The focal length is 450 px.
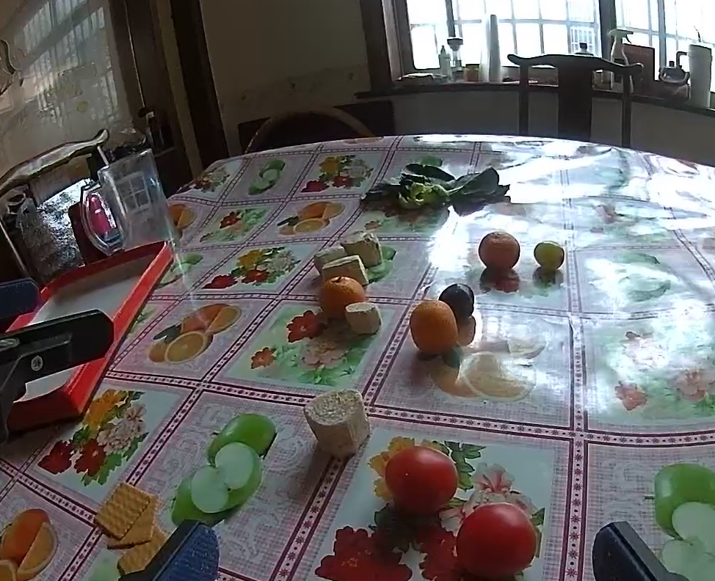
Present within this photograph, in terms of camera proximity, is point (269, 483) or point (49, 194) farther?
point (49, 194)

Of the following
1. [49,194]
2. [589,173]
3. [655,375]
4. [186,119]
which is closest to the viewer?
[655,375]

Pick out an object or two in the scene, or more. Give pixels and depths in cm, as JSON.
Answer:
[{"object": "red-orange fruit", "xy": [500, 251], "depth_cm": 36.8}, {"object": "small green fruit", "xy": [550, 254], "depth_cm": 36.3}, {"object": "dark plum", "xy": [457, 297], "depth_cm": 31.5}]

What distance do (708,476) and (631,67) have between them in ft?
5.166

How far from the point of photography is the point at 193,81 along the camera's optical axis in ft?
5.967

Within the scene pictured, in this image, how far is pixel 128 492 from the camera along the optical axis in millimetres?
223

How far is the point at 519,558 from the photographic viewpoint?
13.9 cm

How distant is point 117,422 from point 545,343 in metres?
0.308

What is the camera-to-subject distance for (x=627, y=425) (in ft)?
0.676

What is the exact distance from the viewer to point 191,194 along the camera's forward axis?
0.693 meters

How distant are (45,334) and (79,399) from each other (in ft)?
0.689

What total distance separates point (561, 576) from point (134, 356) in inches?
14.33

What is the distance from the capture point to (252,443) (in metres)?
0.246

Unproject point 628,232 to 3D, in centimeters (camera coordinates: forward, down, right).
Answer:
(40.5, -7.4, 27.2)

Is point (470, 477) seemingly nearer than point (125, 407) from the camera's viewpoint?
Yes

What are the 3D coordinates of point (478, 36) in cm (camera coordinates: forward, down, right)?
(160.3, -107.5, 45.0)

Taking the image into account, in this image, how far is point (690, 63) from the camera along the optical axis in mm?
1175

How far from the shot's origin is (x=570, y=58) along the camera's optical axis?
128.9 centimetres
